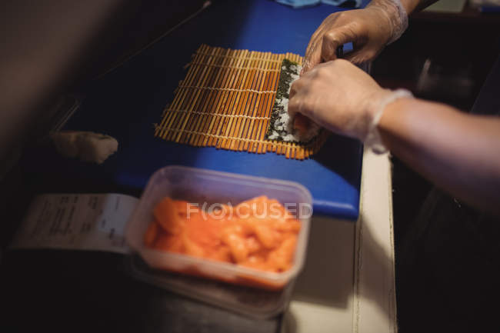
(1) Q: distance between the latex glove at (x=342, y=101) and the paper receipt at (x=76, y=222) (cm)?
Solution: Around 33.9cm, point to point.
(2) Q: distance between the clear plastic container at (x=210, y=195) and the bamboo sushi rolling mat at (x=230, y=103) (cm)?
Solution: Around 17.3cm, point to point.
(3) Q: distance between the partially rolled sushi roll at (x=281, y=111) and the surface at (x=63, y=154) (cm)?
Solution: Around 30.1cm, point to point.
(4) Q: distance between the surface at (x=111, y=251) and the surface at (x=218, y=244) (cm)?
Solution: Around 12.3cm, point to point.
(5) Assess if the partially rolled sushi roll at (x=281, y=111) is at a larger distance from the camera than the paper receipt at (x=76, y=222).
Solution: yes
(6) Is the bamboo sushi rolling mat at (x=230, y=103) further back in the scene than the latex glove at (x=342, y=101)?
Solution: yes
